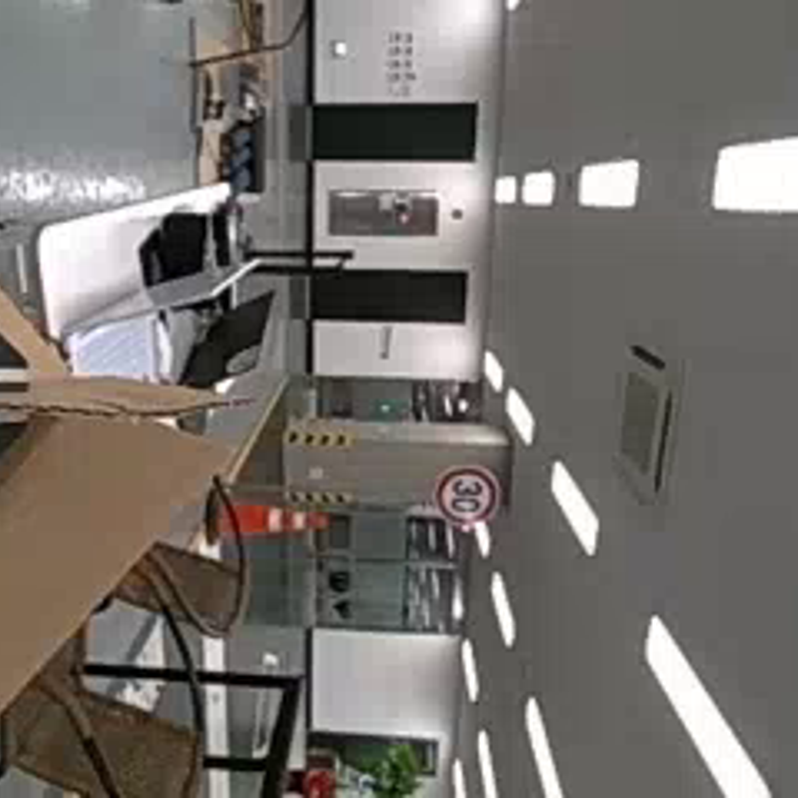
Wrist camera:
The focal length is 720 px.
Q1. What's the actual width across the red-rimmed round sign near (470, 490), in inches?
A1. roughly 18.0 in

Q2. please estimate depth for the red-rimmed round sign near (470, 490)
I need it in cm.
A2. roughly 528.3 cm

